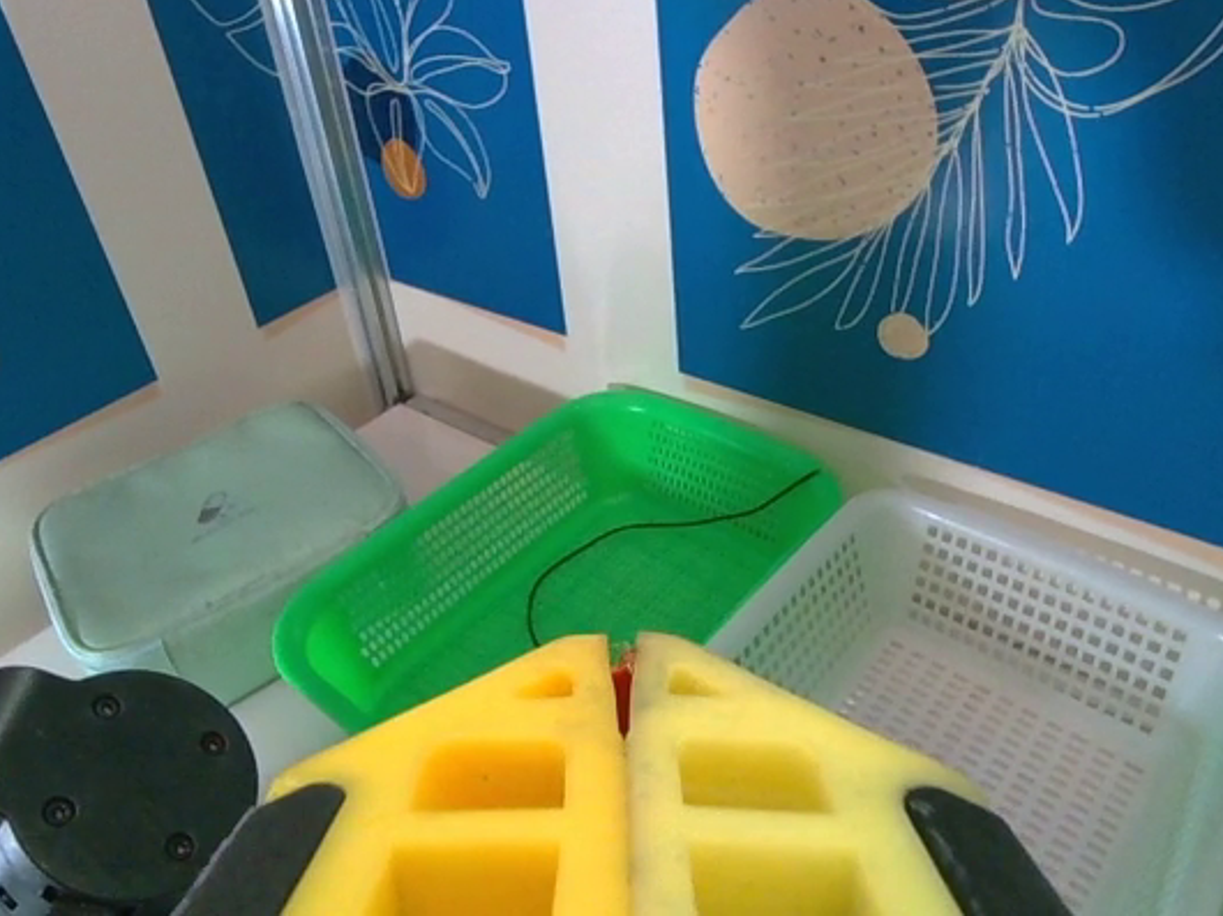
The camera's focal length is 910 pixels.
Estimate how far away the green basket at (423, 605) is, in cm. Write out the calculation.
Real span ~ 40.0 cm
Opposite edges: (285, 612), (827, 471)
Span in pixels = sqrt((827 - 285)**2 + (612 - 471)**2) = 560 px
Depth = focal length * real span / span in pixels = 910 * 40.0 / 560 = 65.0 cm
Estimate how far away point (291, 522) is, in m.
0.704
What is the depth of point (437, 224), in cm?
88.1
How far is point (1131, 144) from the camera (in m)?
0.471
